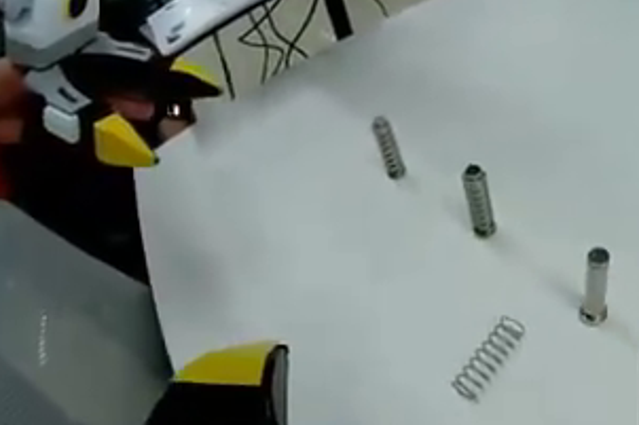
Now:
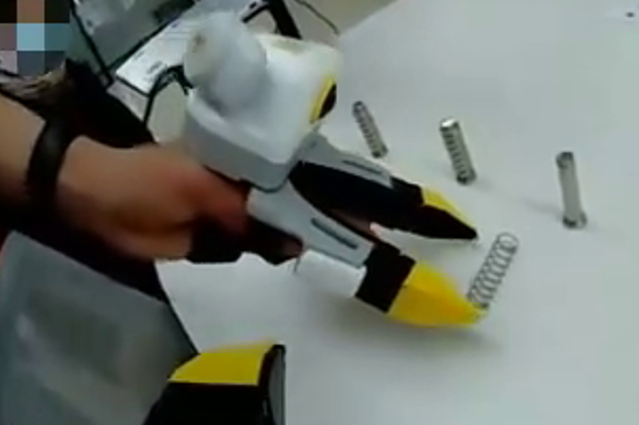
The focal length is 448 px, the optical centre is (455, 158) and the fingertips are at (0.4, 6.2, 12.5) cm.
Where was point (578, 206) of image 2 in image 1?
[601, 301]
